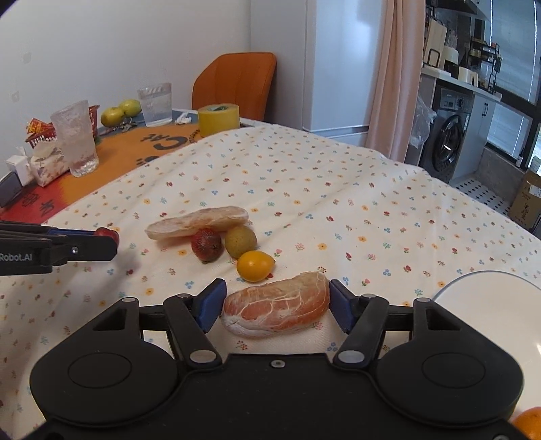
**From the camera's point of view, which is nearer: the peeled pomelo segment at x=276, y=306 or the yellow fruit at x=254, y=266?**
The peeled pomelo segment

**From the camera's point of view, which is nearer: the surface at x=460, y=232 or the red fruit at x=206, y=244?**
The red fruit at x=206, y=244

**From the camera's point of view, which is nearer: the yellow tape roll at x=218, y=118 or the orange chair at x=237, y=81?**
The yellow tape roll

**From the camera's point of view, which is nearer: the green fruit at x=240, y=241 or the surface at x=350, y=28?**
The green fruit at x=240, y=241

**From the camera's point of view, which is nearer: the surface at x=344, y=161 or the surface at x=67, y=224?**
The surface at x=67, y=224

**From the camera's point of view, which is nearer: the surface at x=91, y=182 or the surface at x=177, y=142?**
The surface at x=91, y=182

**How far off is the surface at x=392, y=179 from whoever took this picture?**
31.5 centimetres

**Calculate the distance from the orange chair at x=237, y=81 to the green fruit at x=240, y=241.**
102.0 centimetres

